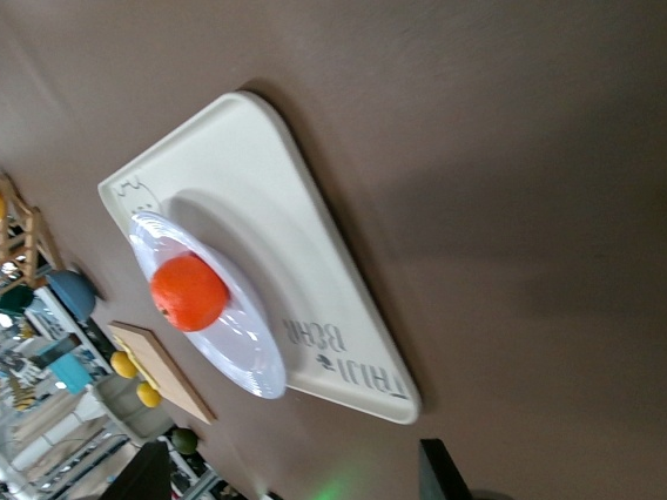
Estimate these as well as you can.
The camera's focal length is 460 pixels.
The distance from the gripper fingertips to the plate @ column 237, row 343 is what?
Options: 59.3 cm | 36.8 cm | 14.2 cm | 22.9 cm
36.8 cm
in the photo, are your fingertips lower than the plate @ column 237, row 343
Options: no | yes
yes
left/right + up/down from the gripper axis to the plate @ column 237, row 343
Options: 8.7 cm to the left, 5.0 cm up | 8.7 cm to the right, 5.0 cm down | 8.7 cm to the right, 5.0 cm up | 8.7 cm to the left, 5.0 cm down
8.7 cm to the left, 5.0 cm down
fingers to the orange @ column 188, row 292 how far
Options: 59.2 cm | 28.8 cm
28.8 cm
